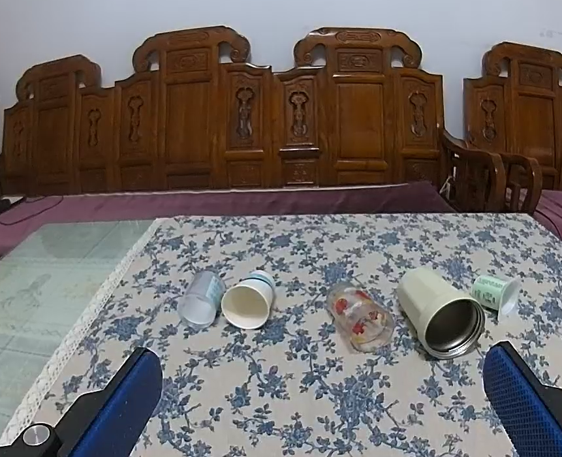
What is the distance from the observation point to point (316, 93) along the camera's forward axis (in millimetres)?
1559

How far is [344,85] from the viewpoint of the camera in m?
1.546

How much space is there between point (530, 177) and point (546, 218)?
0.217 m

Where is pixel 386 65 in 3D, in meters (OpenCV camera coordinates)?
(0.421, -0.673, 1.513)

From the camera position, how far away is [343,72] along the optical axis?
5.039 feet

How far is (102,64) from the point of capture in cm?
162.5

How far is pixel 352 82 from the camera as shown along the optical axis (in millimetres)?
1539

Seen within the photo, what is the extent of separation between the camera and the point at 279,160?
1.606 m

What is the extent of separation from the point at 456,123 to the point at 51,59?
1.943 m

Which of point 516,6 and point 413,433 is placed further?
point 516,6

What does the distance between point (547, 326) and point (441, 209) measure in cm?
83.0

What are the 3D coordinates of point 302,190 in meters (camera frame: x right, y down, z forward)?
(0.082, -0.145, 1.544)

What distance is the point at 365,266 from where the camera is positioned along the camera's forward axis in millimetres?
736

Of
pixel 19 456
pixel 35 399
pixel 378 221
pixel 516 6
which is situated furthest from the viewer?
pixel 516 6

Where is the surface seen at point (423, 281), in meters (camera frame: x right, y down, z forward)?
(0.199, 0.074, 0.533)

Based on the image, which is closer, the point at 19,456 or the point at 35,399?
the point at 19,456

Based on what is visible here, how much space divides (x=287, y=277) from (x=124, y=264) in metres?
0.339

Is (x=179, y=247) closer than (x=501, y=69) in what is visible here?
Yes

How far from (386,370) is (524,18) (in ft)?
5.709

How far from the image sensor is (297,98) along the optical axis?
5.151 ft

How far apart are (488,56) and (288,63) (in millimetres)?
869

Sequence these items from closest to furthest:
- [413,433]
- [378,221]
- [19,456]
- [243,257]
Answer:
[19,456] < [413,433] < [243,257] < [378,221]

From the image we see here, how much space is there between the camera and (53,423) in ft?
1.275
